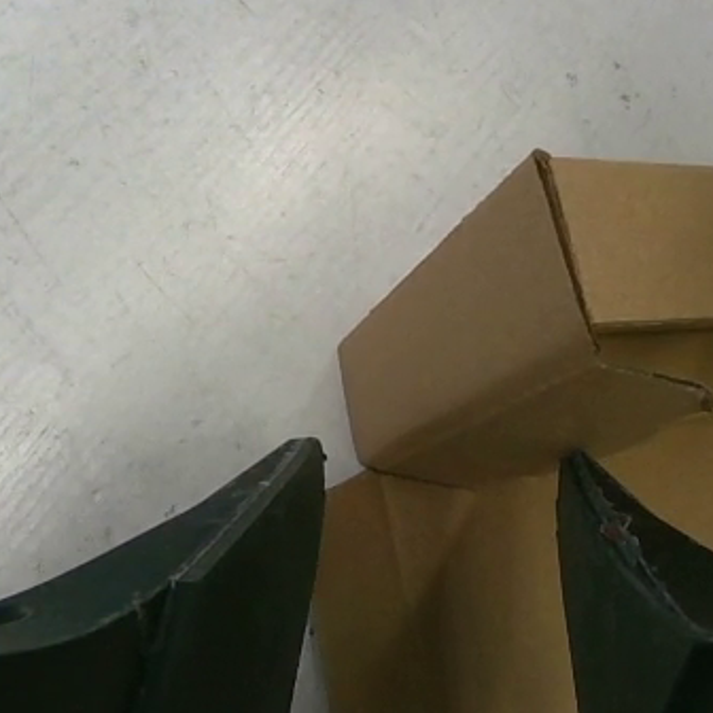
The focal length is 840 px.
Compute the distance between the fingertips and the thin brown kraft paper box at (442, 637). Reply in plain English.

3.9 centimetres away.

